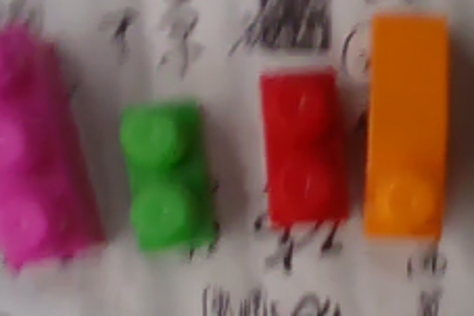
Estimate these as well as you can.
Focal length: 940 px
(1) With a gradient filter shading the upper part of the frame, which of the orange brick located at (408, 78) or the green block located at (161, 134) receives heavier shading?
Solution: the orange brick
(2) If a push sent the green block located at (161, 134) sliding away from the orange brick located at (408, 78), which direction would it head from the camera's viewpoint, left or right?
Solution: left
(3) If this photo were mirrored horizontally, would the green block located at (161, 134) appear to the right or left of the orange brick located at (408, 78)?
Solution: right
